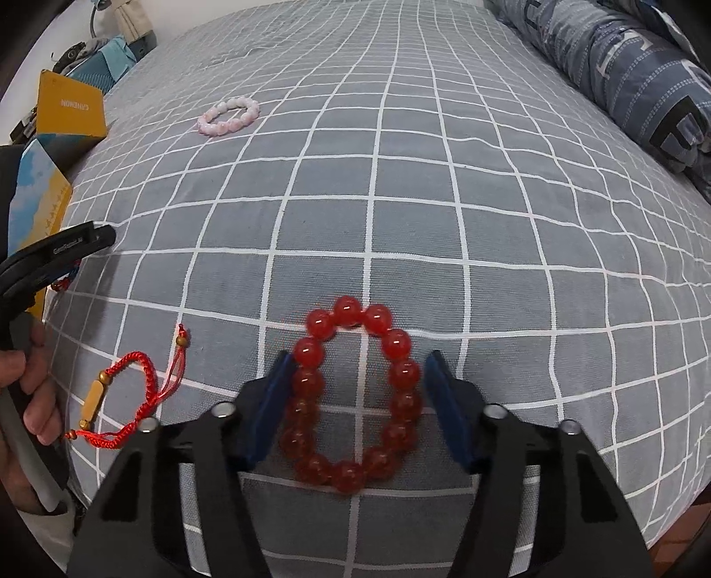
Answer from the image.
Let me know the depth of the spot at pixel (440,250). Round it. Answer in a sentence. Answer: The depth of the spot at pixel (440,250) is 13 cm.
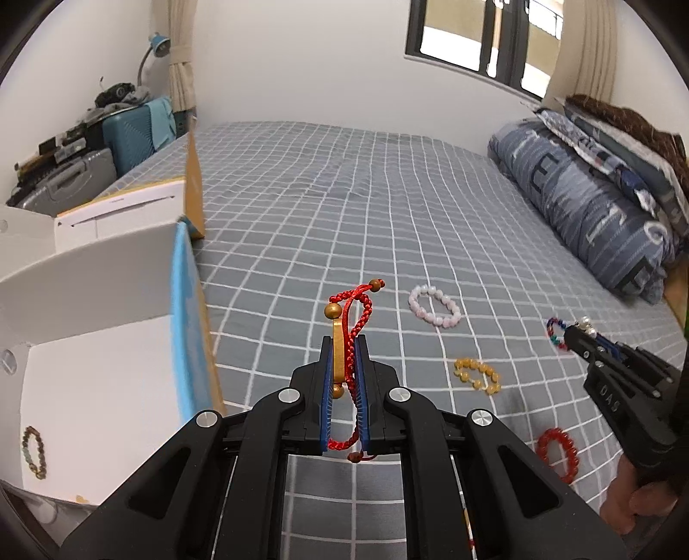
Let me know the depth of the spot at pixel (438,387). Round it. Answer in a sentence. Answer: The depth of the spot at pixel (438,387) is 24 cm.
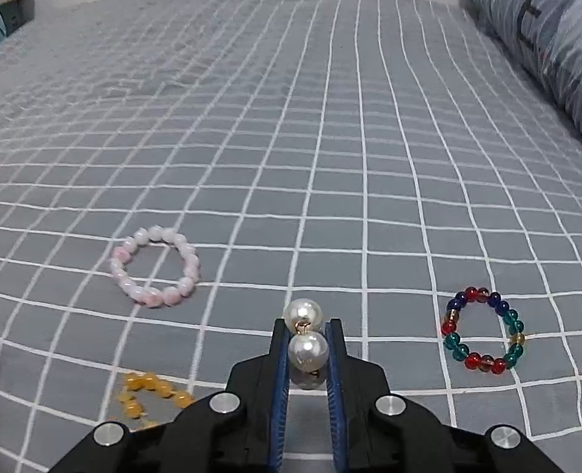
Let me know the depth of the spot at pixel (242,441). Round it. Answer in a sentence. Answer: The depth of the spot at pixel (242,441) is 7 cm.
